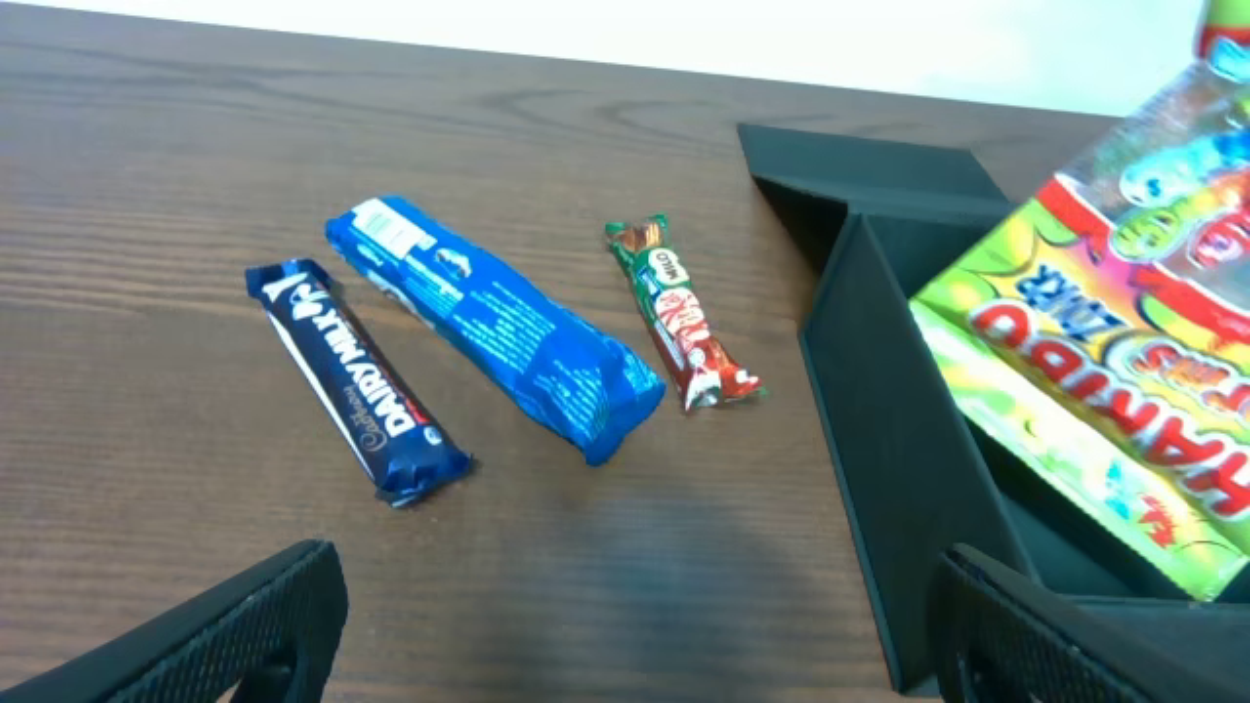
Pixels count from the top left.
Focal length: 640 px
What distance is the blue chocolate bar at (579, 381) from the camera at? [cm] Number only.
25.6
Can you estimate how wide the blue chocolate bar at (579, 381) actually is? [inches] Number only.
1.6
